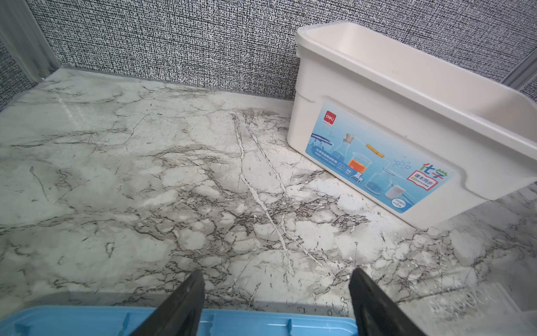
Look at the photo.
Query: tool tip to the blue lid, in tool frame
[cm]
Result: left 17.1, down 8.4, forward 2.7
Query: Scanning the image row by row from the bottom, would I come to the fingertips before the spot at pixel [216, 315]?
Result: no
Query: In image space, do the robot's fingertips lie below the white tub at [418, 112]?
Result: yes
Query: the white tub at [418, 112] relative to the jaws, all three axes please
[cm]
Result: right 15.9, up 5.0, forward 15.0
